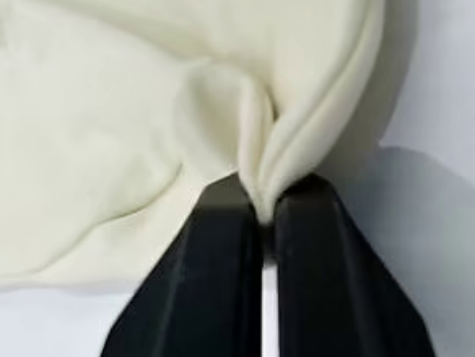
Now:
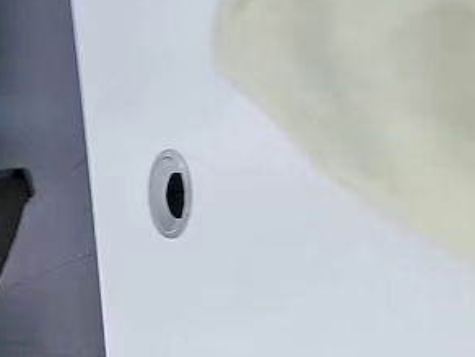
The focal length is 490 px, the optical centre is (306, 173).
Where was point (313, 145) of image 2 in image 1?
out of view
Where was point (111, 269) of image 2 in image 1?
out of view
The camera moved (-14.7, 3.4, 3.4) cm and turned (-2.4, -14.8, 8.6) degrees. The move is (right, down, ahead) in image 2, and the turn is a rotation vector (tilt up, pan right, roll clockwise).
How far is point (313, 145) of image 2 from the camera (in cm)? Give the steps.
In image 1: out of view, so can't triangulate
Estimated depth ≈ 26.1 cm
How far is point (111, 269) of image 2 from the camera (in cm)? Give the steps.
In image 1: out of view, so can't triangulate
Estimated depth ≈ 44.6 cm
